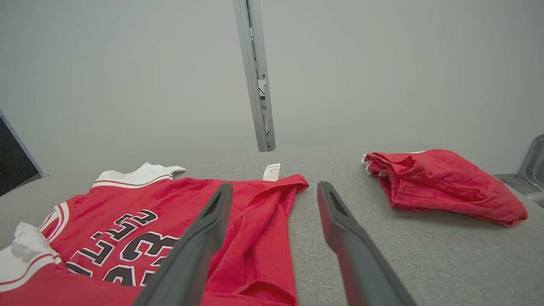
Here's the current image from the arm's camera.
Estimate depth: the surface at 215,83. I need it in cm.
69.1

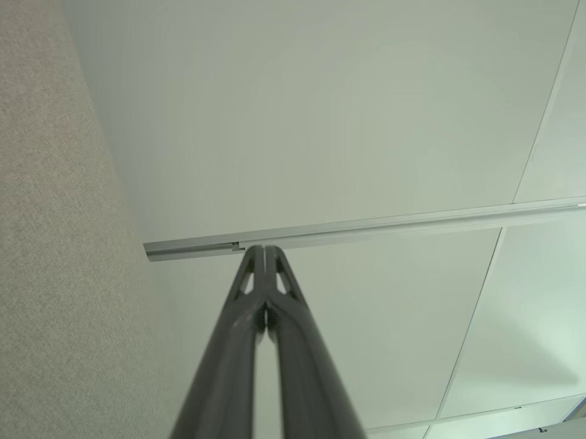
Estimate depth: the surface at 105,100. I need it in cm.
57.7

